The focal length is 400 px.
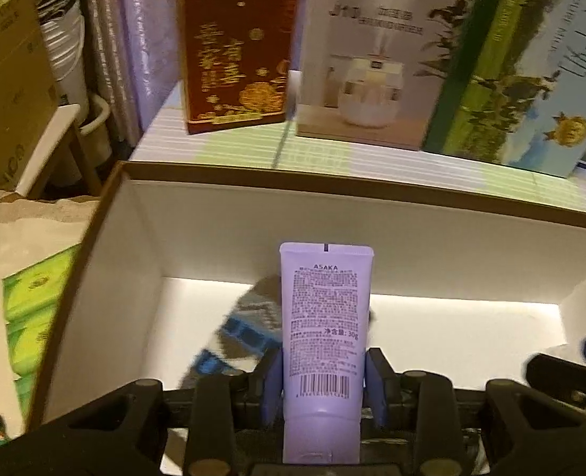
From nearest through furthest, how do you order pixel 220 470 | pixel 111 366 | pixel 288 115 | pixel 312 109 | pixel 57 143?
pixel 220 470 < pixel 111 366 < pixel 312 109 < pixel 288 115 < pixel 57 143

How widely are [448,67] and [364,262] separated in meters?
0.249

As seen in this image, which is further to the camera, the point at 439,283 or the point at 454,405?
the point at 439,283

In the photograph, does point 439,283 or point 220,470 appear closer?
point 220,470

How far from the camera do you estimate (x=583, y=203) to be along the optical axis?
37.9cm

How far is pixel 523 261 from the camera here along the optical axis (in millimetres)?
240

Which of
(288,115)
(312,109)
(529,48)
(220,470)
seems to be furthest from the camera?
(288,115)

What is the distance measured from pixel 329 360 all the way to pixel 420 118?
11.89 inches

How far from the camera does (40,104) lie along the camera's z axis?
0.887 meters

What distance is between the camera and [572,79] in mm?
295

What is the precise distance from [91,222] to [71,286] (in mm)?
35

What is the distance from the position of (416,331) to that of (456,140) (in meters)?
0.219

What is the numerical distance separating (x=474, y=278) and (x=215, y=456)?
0.805 ft

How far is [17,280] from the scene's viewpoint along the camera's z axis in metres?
0.479

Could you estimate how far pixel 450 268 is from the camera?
0.253 meters

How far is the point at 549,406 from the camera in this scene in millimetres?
70

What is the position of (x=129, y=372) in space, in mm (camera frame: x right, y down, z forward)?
(-104, 82, 222)

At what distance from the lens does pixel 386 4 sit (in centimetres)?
27.8

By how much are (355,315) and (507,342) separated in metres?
0.190

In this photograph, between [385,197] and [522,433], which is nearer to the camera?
[522,433]

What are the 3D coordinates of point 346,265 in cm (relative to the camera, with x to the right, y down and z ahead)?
(2.3, 1.2, 16.5)

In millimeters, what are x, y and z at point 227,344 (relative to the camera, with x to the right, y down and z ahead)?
(-40, 64, 233)

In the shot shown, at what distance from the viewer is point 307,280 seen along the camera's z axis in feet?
0.529
